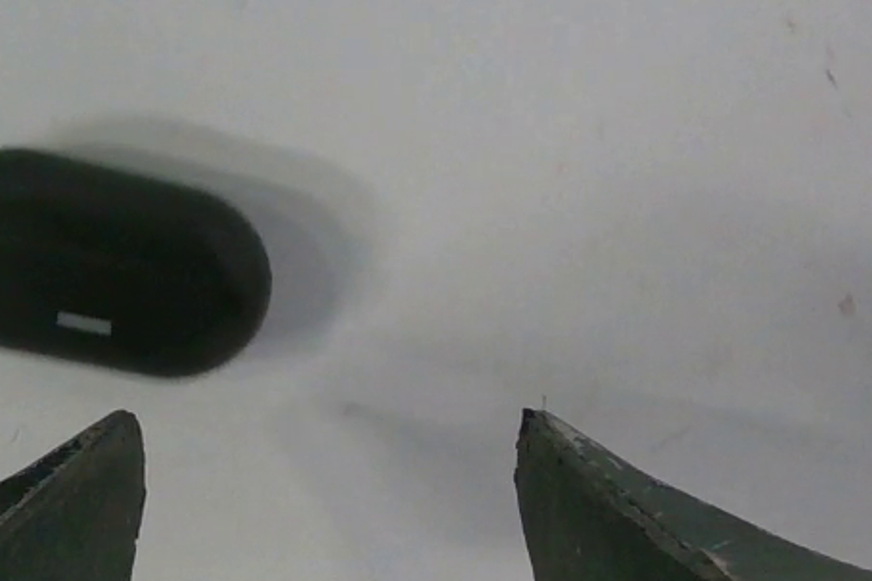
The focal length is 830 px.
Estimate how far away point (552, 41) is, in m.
0.171
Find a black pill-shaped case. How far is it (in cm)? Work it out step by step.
Location: (89, 263)
Edge pixels: (72, 360), (110, 170)
Apparent size = sqrt((110 - 72)^2 + (360 - 170)^2) = 194 px
True size ≈ 3.7 cm
Distance from the camera = focal length * true size / apparent size = 830 * 3.7 / 194 = 15.8 cm
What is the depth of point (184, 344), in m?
0.161
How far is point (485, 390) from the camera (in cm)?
19.7
